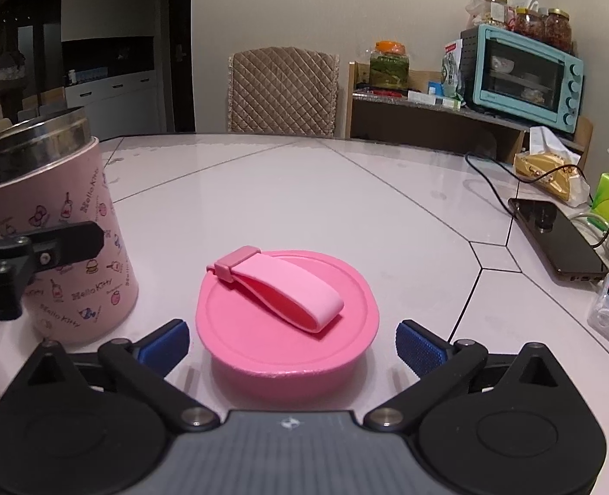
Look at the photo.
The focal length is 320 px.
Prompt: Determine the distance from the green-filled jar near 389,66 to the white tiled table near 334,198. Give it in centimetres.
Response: 90.3 cm

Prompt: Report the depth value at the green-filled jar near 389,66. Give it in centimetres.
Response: 98.0 cm

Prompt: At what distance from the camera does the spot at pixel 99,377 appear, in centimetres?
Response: 7.4 cm

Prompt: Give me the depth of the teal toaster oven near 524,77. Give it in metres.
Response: 0.791 m

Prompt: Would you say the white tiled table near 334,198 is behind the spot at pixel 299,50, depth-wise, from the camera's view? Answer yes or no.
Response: no

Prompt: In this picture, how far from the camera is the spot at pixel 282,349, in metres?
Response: 0.131 m

